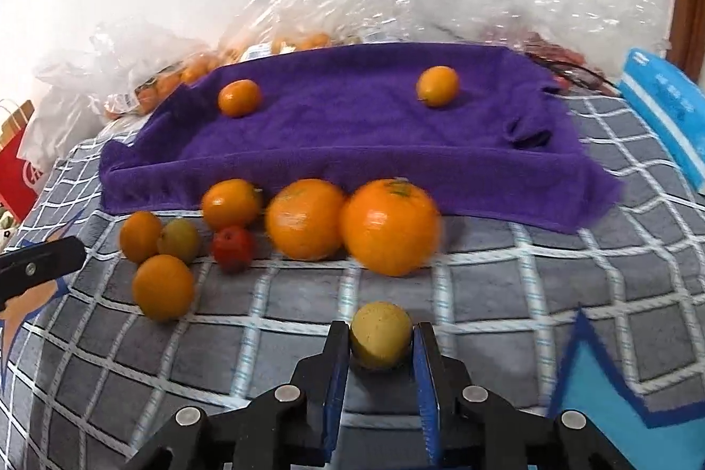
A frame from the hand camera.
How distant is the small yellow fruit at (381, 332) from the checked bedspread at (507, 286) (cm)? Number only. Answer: 6.5
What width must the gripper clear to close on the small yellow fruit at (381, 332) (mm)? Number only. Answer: 21
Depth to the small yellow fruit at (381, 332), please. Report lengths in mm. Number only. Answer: 110
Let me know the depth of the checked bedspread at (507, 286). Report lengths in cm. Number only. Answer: 14.0
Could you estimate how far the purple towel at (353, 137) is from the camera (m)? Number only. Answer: 0.226
